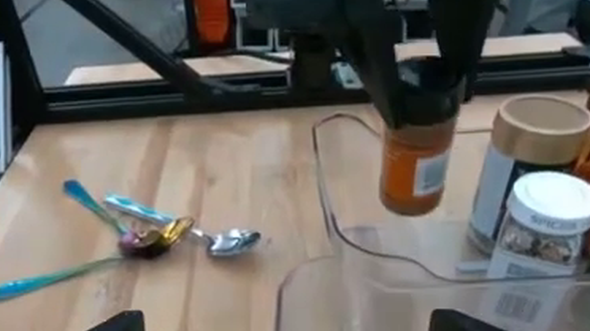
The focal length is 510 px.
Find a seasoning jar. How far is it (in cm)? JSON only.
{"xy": [541, 122], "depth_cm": 33.9}
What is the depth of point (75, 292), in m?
0.417
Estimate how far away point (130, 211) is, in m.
0.486
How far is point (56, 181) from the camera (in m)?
0.549
